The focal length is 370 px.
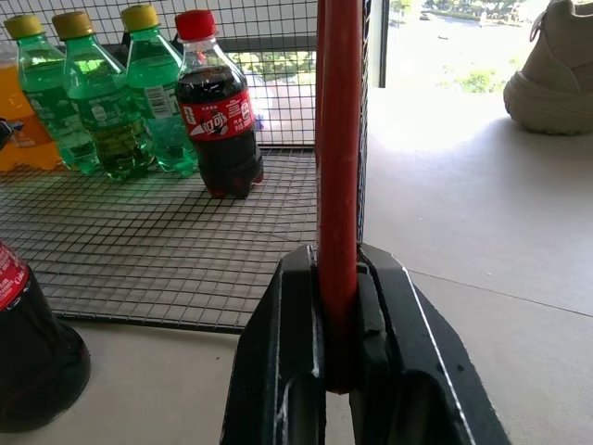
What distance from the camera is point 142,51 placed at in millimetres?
328

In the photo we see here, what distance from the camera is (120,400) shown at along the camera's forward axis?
0.205m

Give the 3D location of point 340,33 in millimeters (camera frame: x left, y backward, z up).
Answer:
(-9, -64, 33)

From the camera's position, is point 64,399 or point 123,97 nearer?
point 64,399

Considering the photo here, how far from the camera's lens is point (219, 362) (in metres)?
0.215

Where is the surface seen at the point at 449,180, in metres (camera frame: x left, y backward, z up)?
(-0.152, -0.350, 0.040)

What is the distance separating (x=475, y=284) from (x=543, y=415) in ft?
0.287

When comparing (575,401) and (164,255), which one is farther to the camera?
(164,255)

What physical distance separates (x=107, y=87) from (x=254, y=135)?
0.148 meters

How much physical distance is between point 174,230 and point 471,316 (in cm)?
24.1

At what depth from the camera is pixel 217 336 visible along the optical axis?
0.229 m

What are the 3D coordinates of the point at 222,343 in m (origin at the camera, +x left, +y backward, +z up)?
(0.043, -0.225, -0.075)

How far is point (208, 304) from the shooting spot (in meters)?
0.248

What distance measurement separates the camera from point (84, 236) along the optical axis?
12.84 inches

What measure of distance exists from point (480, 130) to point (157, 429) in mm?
438

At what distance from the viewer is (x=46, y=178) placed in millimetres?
427

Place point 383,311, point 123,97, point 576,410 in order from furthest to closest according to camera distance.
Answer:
point 123,97
point 576,410
point 383,311

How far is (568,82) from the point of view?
37.7cm

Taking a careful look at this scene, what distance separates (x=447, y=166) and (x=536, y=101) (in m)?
0.142

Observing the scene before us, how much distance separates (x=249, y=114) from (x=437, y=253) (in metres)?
0.192

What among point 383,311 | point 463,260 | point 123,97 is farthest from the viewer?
point 123,97

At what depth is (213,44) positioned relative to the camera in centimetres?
29.2

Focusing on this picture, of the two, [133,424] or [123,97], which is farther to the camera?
[123,97]
